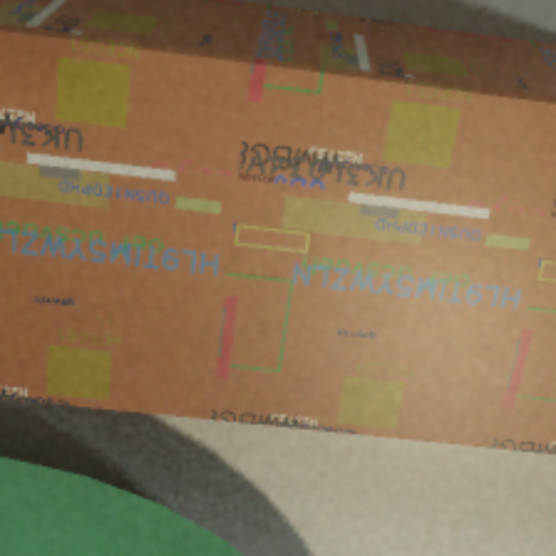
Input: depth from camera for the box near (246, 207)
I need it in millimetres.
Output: Roughly 167 millimetres
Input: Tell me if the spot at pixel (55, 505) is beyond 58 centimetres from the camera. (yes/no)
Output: No
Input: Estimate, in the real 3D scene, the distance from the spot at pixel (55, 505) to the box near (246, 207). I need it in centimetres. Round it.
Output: Roughly 11 centimetres
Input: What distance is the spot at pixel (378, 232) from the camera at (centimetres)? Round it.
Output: Roughly 17 centimetres
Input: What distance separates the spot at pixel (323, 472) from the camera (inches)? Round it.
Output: Roughly 10 inches
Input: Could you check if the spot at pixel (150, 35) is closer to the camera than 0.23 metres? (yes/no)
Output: Yes
